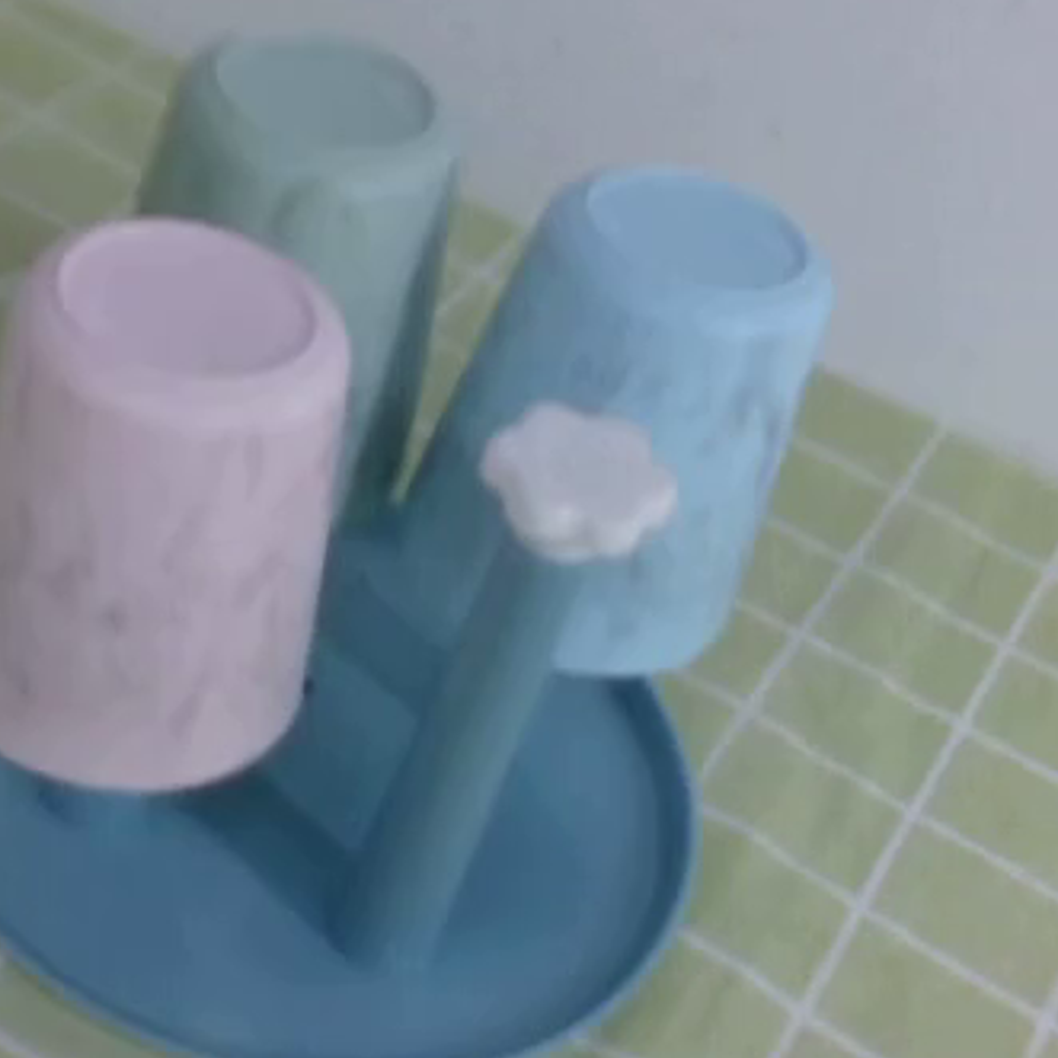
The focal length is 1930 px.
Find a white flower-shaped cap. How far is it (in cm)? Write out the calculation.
Position in the image: (576, 484)
Endpoints: (528, 410), (628, 554)
Span in the image = √((628 − 528)² + (554 − 410)²) = 175 px
Physical span ≈ 3.1 cm
Depth = focal length × physical span / span in the image = 1930 × 3.1 / 175 = 34.2 cm
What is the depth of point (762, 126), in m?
0.582
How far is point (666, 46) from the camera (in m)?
0.580
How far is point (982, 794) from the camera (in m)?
0.499
